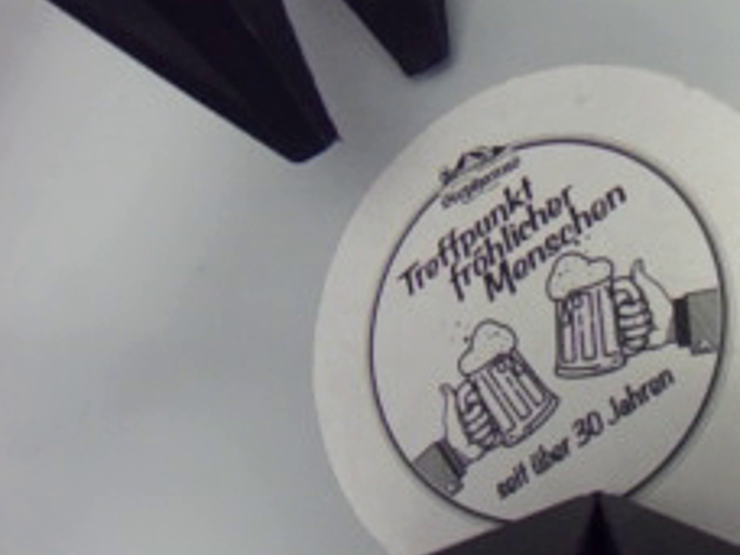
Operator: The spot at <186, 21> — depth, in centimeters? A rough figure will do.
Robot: 11 cm.
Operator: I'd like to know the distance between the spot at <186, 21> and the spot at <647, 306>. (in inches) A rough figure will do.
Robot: 3 in.
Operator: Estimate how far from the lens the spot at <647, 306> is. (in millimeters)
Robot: 112 mm.
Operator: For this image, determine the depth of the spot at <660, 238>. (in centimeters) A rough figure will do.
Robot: 11 cm.
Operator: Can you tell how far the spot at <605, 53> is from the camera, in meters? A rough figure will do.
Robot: 0.13 m.
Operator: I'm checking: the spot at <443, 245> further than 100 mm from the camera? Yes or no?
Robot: Yes.
